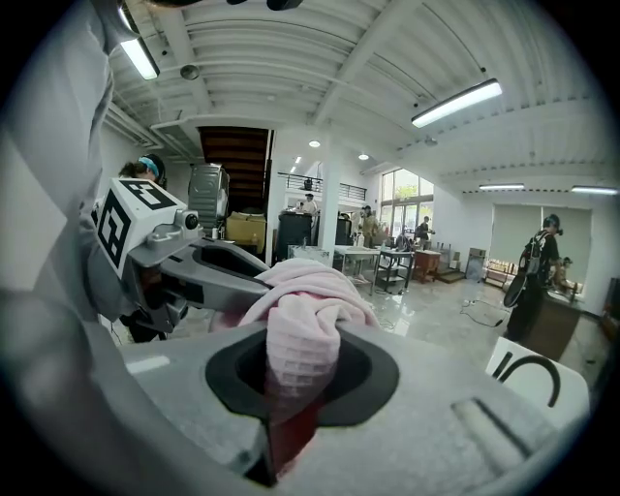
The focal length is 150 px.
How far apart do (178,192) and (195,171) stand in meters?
2.241

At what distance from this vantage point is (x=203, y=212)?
1968mm

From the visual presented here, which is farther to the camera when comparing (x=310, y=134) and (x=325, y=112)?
(x=310, y=134)

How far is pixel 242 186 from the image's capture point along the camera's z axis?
319.1 centimetres

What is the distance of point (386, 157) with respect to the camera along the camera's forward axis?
2.459 metres

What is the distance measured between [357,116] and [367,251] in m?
2.149

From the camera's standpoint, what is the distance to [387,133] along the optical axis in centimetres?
201.7

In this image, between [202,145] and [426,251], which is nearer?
[202,145]

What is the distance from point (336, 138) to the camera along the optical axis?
2084mm

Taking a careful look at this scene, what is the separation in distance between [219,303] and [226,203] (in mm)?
2712

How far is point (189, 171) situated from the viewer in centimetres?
318.0

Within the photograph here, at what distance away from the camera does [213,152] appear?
7.521 feet

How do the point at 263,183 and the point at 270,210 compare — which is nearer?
the point at 270,210

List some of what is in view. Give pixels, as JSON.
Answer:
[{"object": "waffle-textured cloth", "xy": [300, 329]}]

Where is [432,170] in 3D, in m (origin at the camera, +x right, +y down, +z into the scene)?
(3.151, -1.867, 2.760)

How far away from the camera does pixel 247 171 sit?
113.55 inches

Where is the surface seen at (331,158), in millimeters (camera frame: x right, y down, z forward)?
(401, -1372, 2118)

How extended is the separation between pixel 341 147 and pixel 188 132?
8.757 feet
